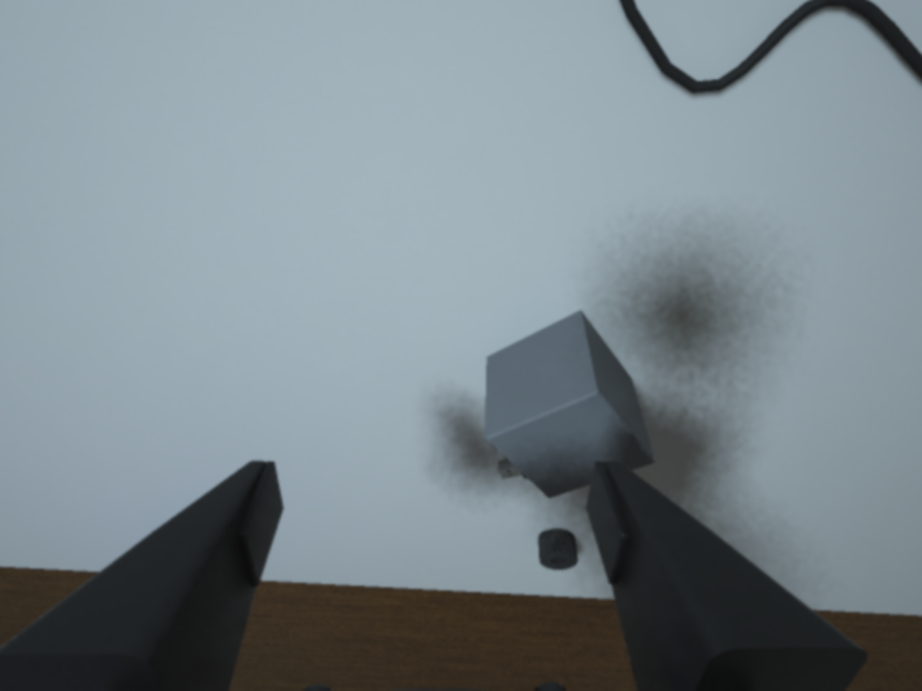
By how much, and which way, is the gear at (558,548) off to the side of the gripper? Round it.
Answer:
right by 7 centimeters
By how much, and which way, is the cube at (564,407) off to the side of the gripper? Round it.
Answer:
right by 5 centimeters
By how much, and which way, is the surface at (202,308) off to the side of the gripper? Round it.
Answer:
left by 11 centimeters
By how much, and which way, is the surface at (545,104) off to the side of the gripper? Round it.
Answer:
right by 4 centimeters
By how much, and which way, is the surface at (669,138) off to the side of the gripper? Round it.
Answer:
right by 8 centimeters
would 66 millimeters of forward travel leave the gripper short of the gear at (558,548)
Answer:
yes
